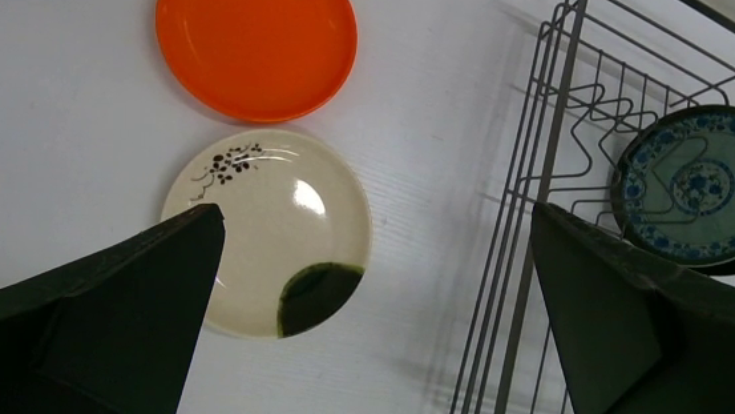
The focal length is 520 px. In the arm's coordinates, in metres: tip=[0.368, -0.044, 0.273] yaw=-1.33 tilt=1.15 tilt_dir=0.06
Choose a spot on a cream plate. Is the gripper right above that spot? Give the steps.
Cream plate: pixel (290, 197)
Going straight down, the gripper lands at: (258, 253)
Offset right in the picture ~ 0.022 m
Offset up in the picture ~ 0.042 m
Picture right, in the arm's axes = (cos(yaw), sin(yaw)) = (cos(-1.33), sin(-1.33)) = (0.238, -0.971)
Picture up, in the arm's axes = (-sin(yaw), cos(yaw)) = (0.971, 0.238)
Move = offset right * picture right + offset up * picture up = 0.022 * (0.238, -0.971) + 0.042 * (0.971, 0.238) = (0.046, -0.011) m
Target = tip + move = (0.368, -0.044) + (0.046, -0.011) = (0.414, -0.055) m
Distance to move = sqrt(0.046**2 + (-0.011)**2) = 0.047 m
Lined up (within 0.02 m)? 0.047 >= 0.02, so no
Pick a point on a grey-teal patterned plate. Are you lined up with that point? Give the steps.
Grey-teal patterned plate: pixel (703, 187)
Going straight down, the gripper lands at: (258, 253)
Offset right in the picture ~ 0.370 m
Offset up in the picture ~ 0.056 m
Picture right, in the arm's axes = (cos(yaw), sin(yaw)) = (cos(-1.33), sin(-1.33)) = (0.238, -0.971)
Picture up, in the arm's axes = (-sin(yaw), cos(yaw)) = (0.971, 0.238)
Move = offset right * picture right + offset up * picture up = 0.370 * (0.238, -0.971) + 0.056 * (0.971, 0.238) = (0.142, -0.346) m
Target = tip + move = (0.368, -0.044) + (0.142, -0.346) = (0.510, -0.390) m
Distance to move = sqrt(0.142**2 + (-0.346)**2) = 0.374 m
Lined up (within 0.02 m)? 0.374 >= 0.02, so no
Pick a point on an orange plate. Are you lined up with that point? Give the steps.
Orange plate: pixel (254, 20)
Going straight down, the gripper lands at: (258, 253)
Offset right in the picture ~ -0.013 m
Offset up in the picture ~ 0.180 m
Picture right, in the arm's axes = (cos(yaw), sin(yaw)) = (cos(-1.33), sin(-1.33)) = (0.238, -0.971)
Picture up, in the arm's axes = (-sin(yaw), cos(yaw)) = (0.971, 0.238)
Move = offset right * picture right + offset up * picture up = -0.013 * (0.238, -0.971) + 0.180 * (0.971, 0.238) = (0.172, 0.055) m
Target = tip + move = (0.368, -0.044) + (0.172, 0.055) = (0.540, 0.011) m
Distance to move = sqrt(0.172**2 + 0.055**2) = 0.181 m
Lined up (within 0.02 m)? 0.181 >= 0.02, so no
